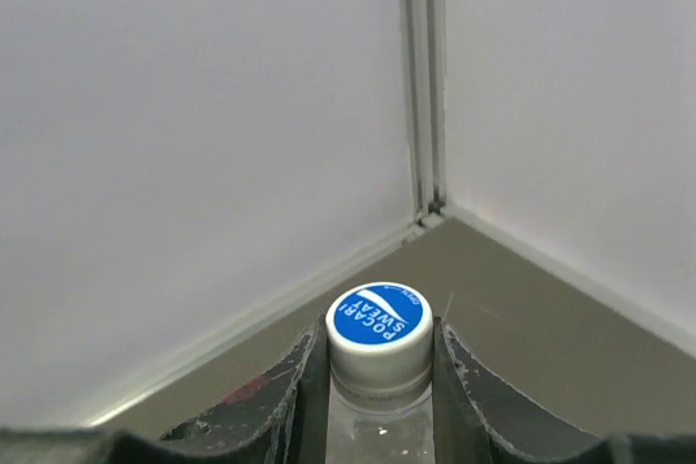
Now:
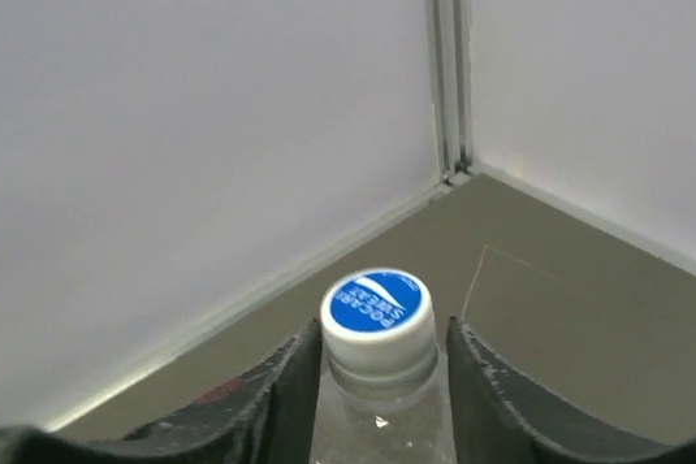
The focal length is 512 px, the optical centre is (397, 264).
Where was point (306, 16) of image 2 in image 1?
[284, 66]
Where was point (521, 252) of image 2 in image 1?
[486, 301]
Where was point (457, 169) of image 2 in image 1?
[430, 210]
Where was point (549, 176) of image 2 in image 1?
[518, 222]
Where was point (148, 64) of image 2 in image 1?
[126, 113]
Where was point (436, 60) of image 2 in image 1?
[412, 106]
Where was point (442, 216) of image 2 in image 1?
[413, 259]
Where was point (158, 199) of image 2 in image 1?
[130, 240]
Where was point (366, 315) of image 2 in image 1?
moved
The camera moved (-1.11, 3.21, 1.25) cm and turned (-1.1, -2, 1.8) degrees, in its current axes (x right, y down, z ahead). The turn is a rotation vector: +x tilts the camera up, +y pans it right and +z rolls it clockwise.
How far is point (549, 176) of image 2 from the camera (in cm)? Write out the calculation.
Match in image 1: (518, 222)
Lens distortion: small
With the camera's turn undone = (518, 222) rotated by (1.1, 2, -1.8) degrees = (536, 208)
Disparity in y = 208 − 176 = 32 px
Pixels from centre = 208 − 264 = -56 px
Depth = (focal length × move down − pixels from centre × move ahead) / disparity = (512 × 3.21 − (-56) × 1.25) / 32 = (1643.52 − (-70)) / 32 = 1713.52 / 32 = 53.5 cm
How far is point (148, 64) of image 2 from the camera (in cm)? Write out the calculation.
Match in image 1: (126, 113)
Lens distortion: small
With the camera's turn undone = (126, 113) rotated by (1.1, 2, -1.8) degrees = (142, 113)
Disparity in y = 113 − 64 = 49 px
Pixels from centre = 113 − 264 = -151 px
Depth = (focal length × move down − pixels from centre × move ahead) / disparity = (512 × 3.21 − (-151) × 1.25) / 49 = (1643.52 − (-188.75)) / 49 = 1832.27 / 49 = 37.4 cm
